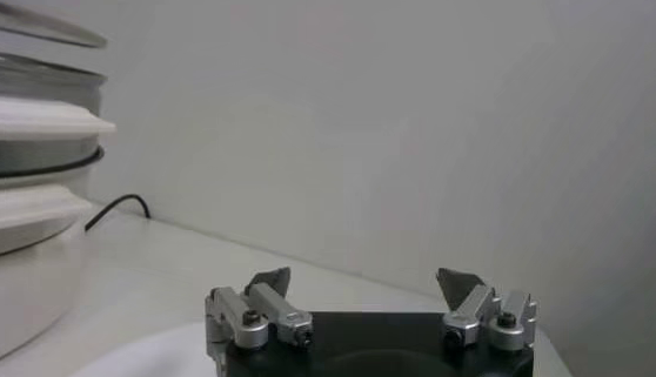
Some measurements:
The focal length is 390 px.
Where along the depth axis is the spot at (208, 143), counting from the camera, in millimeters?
603
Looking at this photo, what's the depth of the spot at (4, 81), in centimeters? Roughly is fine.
24
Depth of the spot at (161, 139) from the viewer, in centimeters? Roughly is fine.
62
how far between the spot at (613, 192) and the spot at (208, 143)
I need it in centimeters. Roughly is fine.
57
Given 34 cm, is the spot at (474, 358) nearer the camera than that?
yes
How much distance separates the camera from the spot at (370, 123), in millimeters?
542
